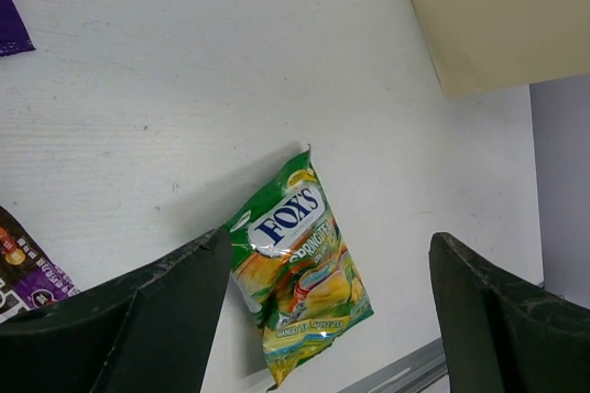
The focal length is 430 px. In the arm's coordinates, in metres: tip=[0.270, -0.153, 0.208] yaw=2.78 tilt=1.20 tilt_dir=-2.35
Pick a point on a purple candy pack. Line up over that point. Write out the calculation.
Purple candy pack: at (18, 42)
Going straight down, the gripper lands at: (125, 244)
Error right in the image ≈ -0.068 m
Error up in the image ≈ 0.112 m
Image right, in the arm's axes = (cos(yaw), sin(yaw)) = (cos(2.78), sin(2.78)) = (-0.935, 0.354)
Image up, in the arm's axes = (-sin(yaw), cos(yaw)) = (-0.354, -0.935)
Move = error right * image right + error up * image up = -0.068 * (-0.935, 0.354) + 0.112 * (-0.354, -0.935) = (0.024, -0.129) m
Goal = tip + move = (0.270, -0.153) + (0.024, -0.129) = (0.294, -0.282) m
Length of the move = sqrt(0.024^2 + (-0.129)^2) = 0.131 m
Already lined up (within 0.02 m)? 0.131 >= 0.02, so no
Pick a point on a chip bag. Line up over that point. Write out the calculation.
Chip bag: at (294, 271)
Going straight down, the gripper lands at: (125, 244)
Error right in the image ≈ 0.103 m
Error up in the image ≈ -0.019 m
Image right, in the arm's axes = (cos(yaw), sin(yaw)) = (cos(2.78), sin(2.78)) = (-0.935, 0.354)
Image up, in the arm's axes = (-sin(yaw), cos(yaw)) = (-0.354, -0.935)
Move = error right * image right + error up * image up = 0.103 * (-0.935, 0.354) + (-0.019) * (-0.354, -0.935) = (-0.090, 0.054) m
Goal = tip + move = (0.270, -0.153) + (-0.090, 0.054) = (0.180, -0.099) m
Length of the move = sqrt((-0.090)^2 + 0.054^2) = 0.105 m
Already lined up (within 0.02 m)? 0.105 >= 0.02, so no
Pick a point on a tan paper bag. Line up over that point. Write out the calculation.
Tan paper bag: at (522, 3)
Going straight down, the gripper lands at: (125, 244)
Error right in the image ≈ 0.313 m
Error up in the image ≈ 0.246 m
Image right, in the arm's axes = (cos(yaw), sin(yaw)) = (cos(2.78), sin(2.78)) = (-0.935, 0.354)
Image up, in the arm's axes = (-sin(yaw), cos(yaw)) = (-0.354, -0.935)
Move = error right * image right + error up * image up = 0.313 * (-0.935, 0.354) + 0.246 * (-0.354, -0.935) = (-0.380, -0.119) m
Goal = tip + move = (0.270, -0.153) + (-0.380, -0.119) = (-0.110, -0.272) m
Length of the move = sqrt((-0.380)^2 + (-0.119)^2) = 0.398 m
Already lined up (within 0.02 m)? 0.398 >= 0.02, so no
